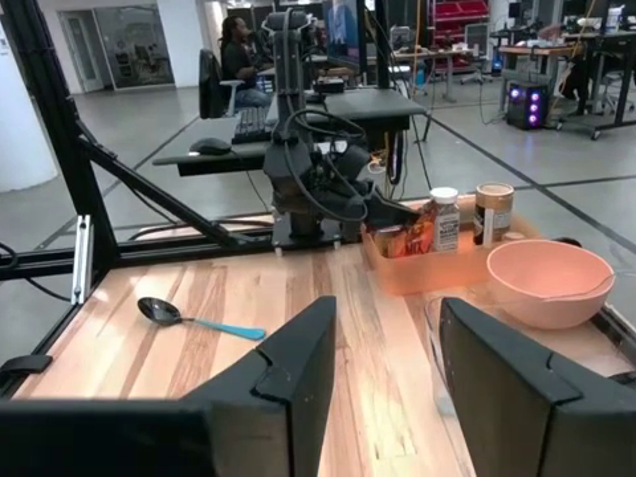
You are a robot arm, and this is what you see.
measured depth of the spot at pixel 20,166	150 inches
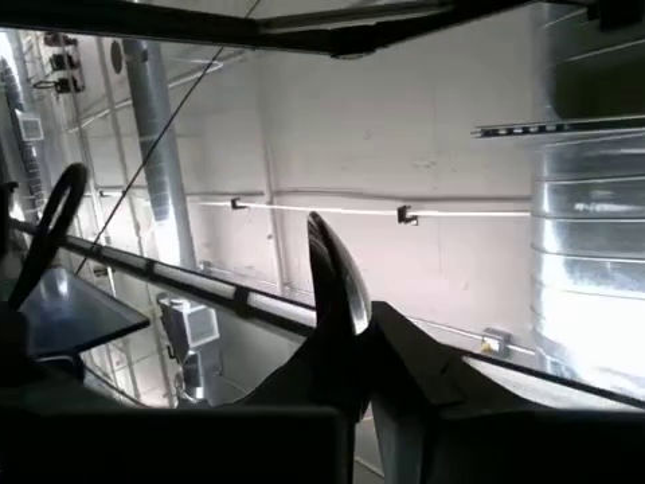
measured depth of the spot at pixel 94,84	163 inches
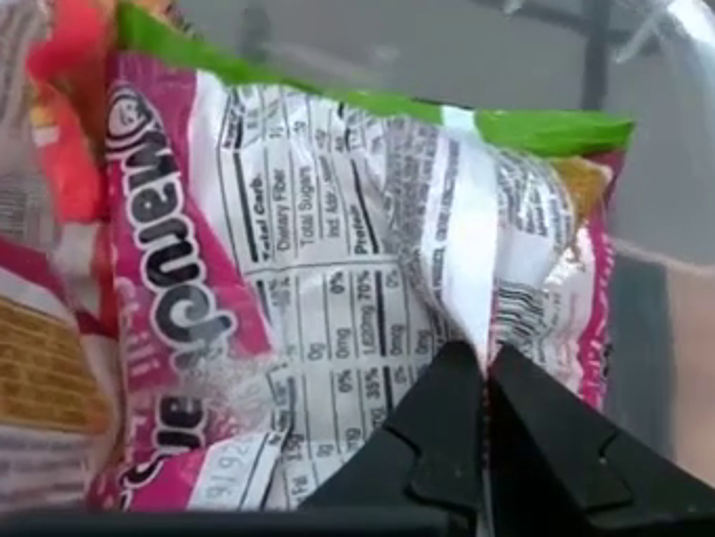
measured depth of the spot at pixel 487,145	5 inches
